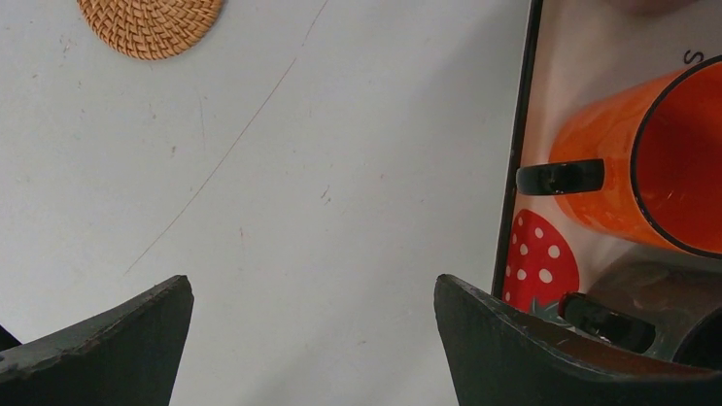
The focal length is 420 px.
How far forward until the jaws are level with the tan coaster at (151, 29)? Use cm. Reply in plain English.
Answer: The along-axis distance from the fingertips to the tan coaster at (151, 29) works out to 19.1cm.
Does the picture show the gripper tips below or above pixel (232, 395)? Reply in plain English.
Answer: In the picture, the gripper tips are above pixel (232, 395).
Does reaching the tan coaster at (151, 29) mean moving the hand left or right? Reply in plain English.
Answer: Compared with the jaws, the tan coaster at (151, 29) is off to the left.
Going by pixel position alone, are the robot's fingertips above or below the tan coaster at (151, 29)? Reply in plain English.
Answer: In the picture, the robot's fingertips are below the tan coaster at (151, 29).
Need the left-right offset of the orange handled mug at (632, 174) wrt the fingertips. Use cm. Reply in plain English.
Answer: The off-center distance of the orange handled mug at (632, 174) from the gripper centerline is 13.7cm right.
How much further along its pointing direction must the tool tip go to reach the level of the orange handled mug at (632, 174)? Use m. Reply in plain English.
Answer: Along the tool axis, the orange handled mug at (632, 174) sits beyond the tool tip by 0.051m.
